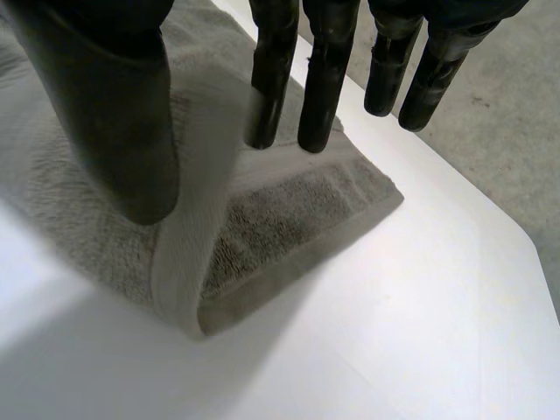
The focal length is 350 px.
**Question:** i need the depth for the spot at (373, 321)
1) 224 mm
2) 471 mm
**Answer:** 1

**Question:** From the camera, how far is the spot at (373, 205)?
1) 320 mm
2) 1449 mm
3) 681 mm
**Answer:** 1

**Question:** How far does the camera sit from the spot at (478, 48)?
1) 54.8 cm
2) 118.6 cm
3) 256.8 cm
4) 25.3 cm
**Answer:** 1

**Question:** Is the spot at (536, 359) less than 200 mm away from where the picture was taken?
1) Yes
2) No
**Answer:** 2

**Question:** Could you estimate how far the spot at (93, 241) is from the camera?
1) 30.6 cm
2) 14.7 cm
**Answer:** 2

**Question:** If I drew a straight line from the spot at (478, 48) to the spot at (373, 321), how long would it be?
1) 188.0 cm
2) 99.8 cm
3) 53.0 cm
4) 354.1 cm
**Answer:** 3

